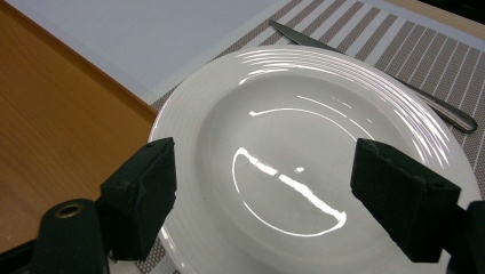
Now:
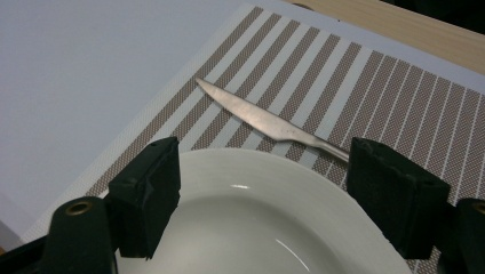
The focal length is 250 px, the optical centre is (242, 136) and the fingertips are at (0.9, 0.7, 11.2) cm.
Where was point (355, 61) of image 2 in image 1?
[393, 24]
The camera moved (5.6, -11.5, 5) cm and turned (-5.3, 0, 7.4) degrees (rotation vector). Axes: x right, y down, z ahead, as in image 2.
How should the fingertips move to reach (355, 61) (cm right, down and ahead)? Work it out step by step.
In image 1: (393, 24)
Lens distortion: small
With the camera's turn undone = (393, 24) rotated by (5.3, 0, -7.4) degrees = (383, -25)
Parallax in y = -25 - 61 = -86 px
Pixels from centre = -25 - 136 = -161 px
Depth = (focal length × move down - pixels from centre × move ahead) / parallax = (250 × (-11.5) - (-161) × 5) / (-86) = (-2875 - (-805)) / (-86) = -2070 / (-86) = 24.1 cm
Right of the camera ≈ 11.1 cm
Down from the camera ≈ -7.4 cm
From the fingertips = (right, down, depth) - fingertips = (11.1, -7.4, 24.1) - (0.9, 0.7, 11.2) = (10.2, -8.1, 12.9) cm
If I closed now, would that point be between the fingertips? no
